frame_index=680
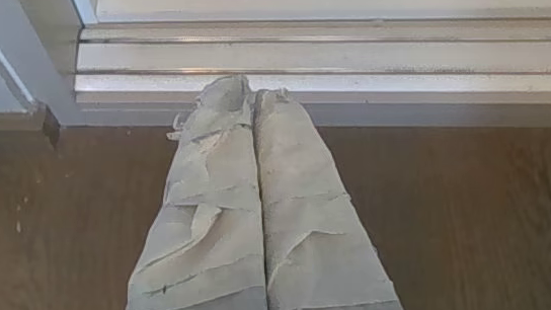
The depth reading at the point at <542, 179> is 78.9 cm.
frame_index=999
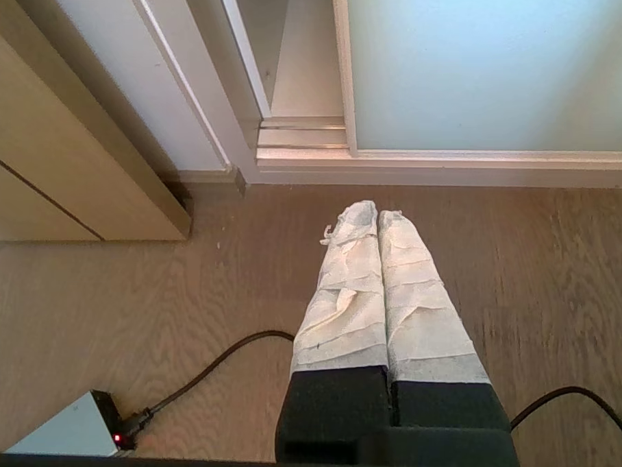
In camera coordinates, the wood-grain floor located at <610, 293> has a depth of 69.8 cm.
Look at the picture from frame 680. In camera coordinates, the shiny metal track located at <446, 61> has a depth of 76.2 cm.
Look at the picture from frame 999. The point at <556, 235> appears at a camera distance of 75.1 cm.
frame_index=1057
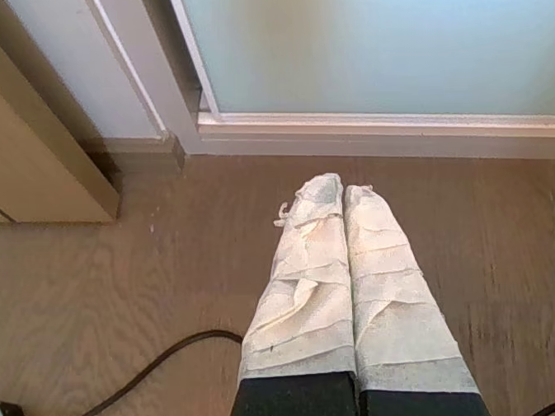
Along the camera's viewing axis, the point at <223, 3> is 59.8 cm out.
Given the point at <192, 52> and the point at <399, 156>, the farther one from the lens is the point at <399, 156>.
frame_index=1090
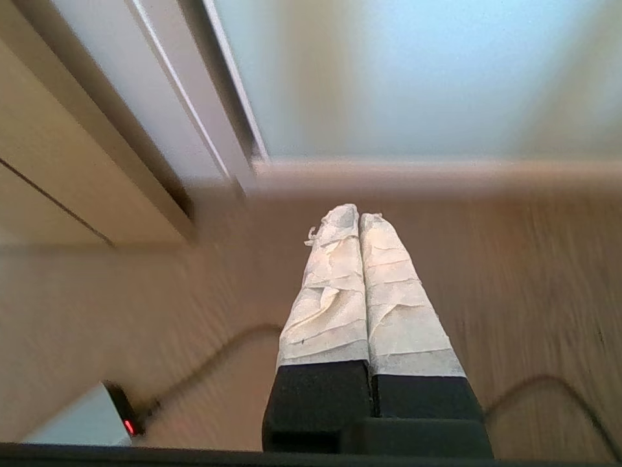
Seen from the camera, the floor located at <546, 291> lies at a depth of 73.4 cm.
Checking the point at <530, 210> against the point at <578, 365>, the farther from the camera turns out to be the point at <530, 210>.
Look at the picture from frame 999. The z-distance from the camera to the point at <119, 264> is 81.4 cm.
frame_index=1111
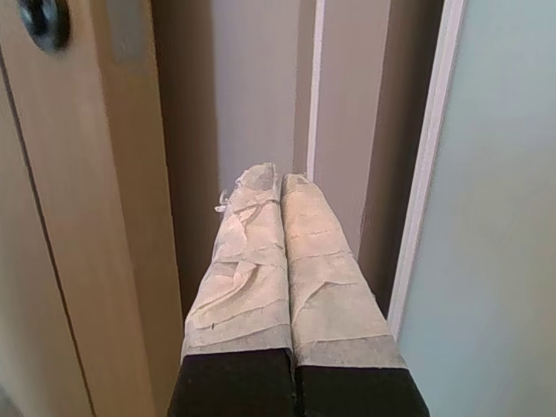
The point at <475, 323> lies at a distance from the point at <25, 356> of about 68.7 cm.
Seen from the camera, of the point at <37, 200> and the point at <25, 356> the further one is the point at <25, 356>.
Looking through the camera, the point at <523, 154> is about 34.9 cm away.
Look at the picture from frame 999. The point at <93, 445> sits 63.0 cm from the camera.
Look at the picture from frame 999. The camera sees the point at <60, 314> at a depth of 78.5 cm.
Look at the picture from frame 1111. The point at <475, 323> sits 41.5 cm from the camera.
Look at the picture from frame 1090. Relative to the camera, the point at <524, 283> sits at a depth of 74.4 cm.
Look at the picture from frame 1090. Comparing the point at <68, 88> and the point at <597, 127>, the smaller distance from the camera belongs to the point at <68, 88>.
